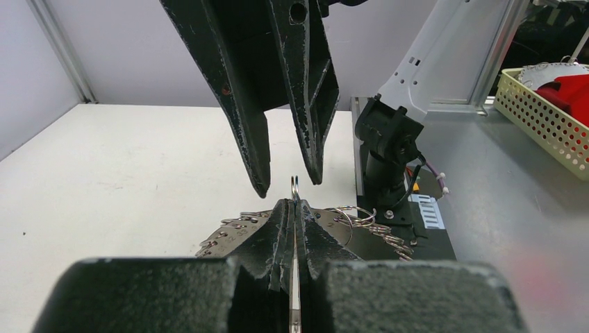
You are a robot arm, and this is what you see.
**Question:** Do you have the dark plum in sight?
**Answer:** no

**Question:** Checking: how far is pixel (x=299, y=69) from my camera right now?
**Answer:** It's about 14.7 cm away.

**Question:** Where in the image can you see a yellow basket?
**Answer:** (x=549, y=97)

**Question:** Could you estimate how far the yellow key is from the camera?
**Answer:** I don't see the yellow key anywhere in the frame.

